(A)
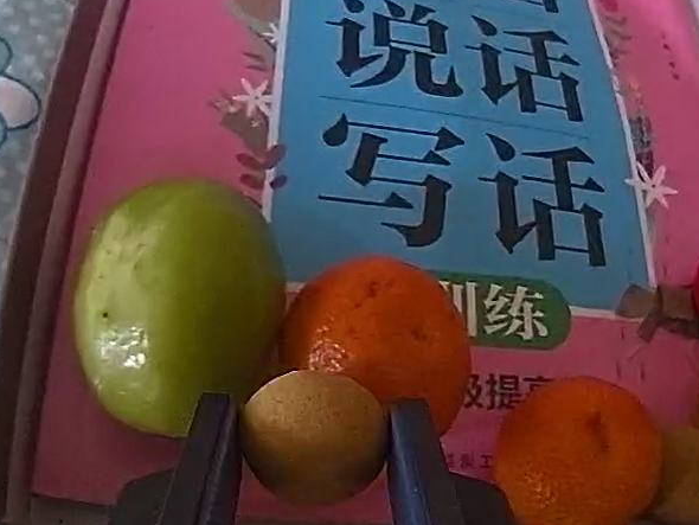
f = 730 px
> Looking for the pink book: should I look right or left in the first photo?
Right
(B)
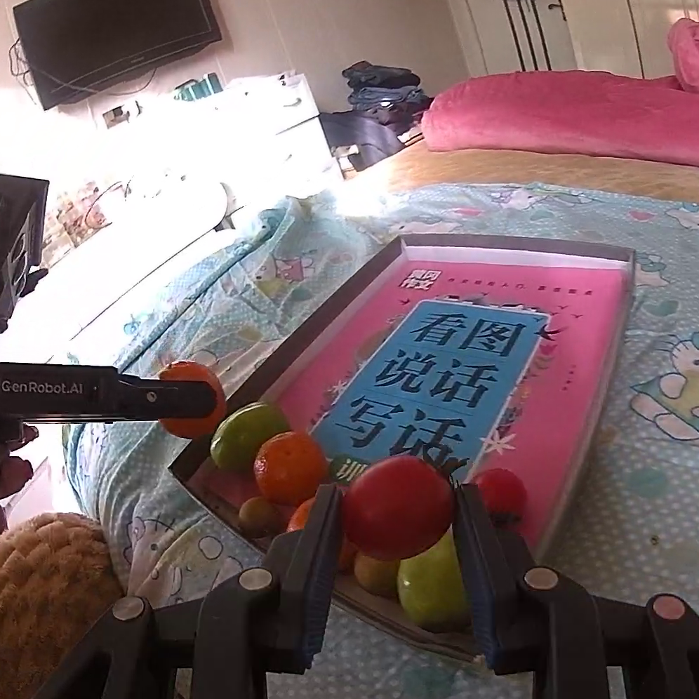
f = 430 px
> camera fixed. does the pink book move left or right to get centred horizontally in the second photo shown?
Left
